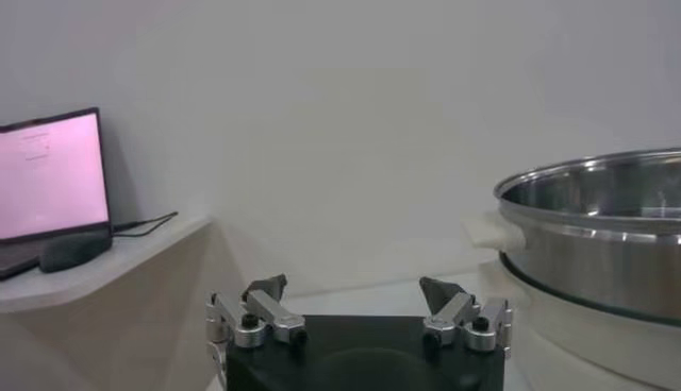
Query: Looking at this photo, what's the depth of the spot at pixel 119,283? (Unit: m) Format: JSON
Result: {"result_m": 0.780}
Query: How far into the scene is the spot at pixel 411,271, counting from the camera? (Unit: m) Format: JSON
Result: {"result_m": 0.703}
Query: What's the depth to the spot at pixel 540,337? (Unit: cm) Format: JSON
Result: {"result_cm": 34.1}
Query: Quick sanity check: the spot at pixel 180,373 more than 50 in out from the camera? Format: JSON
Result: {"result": false}
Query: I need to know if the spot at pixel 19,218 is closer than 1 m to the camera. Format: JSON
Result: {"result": true}
